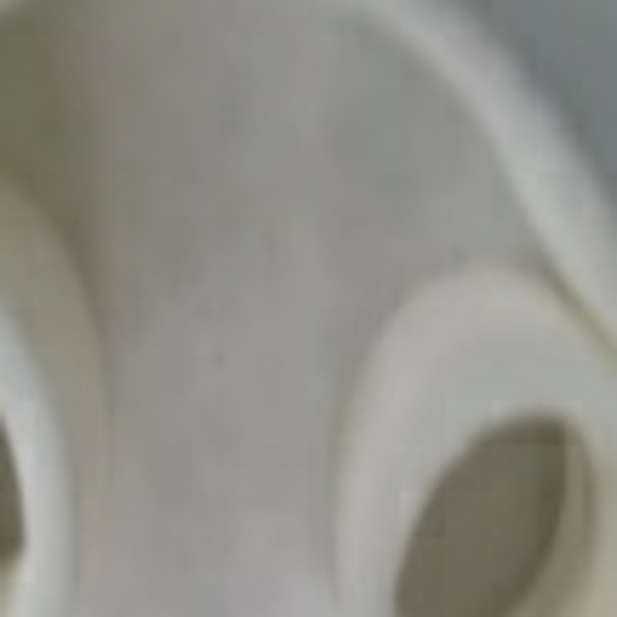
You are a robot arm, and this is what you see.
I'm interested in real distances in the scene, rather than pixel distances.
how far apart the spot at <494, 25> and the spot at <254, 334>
Estimated: 0.03 meters.

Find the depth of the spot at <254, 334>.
Roughly 0.10 meters from the viewpoint.

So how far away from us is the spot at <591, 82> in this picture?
It's roughly 0.11 meters from the lens.

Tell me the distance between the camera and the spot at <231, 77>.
Roughly 0.10 meters from the viewpoint.

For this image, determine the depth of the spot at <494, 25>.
0.10 meters.

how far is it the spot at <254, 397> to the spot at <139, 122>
About 0.02 meters, straight-line.

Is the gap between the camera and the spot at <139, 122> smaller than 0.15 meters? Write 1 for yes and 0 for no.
1

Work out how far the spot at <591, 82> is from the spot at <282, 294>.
Estimated: 0.04 meters.

